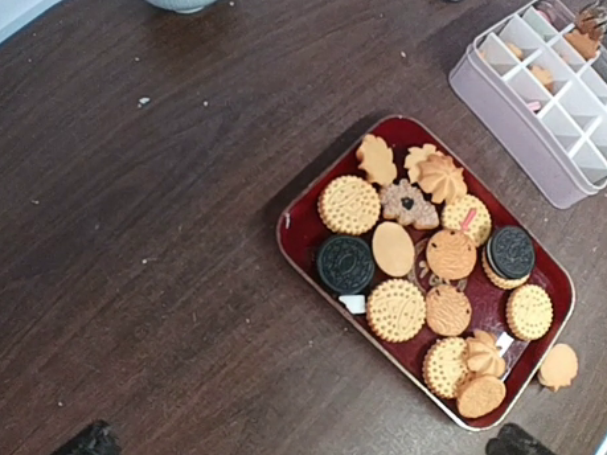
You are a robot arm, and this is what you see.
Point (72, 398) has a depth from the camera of 287 mm.
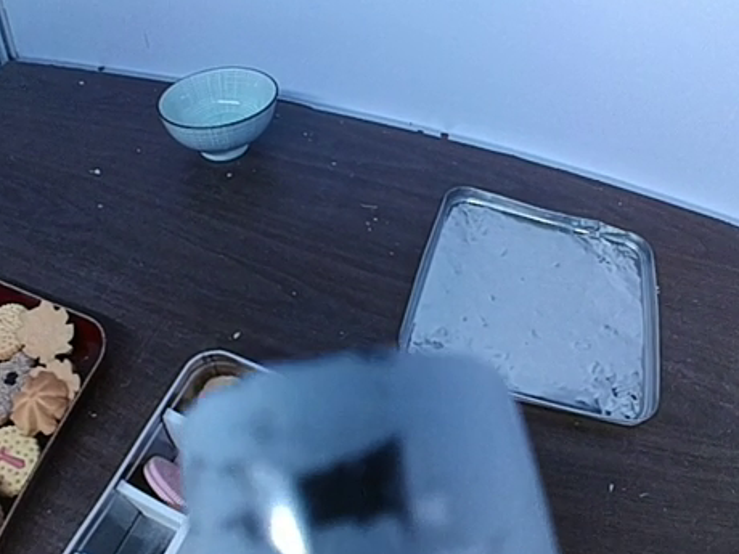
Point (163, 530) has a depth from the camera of 267 mm.
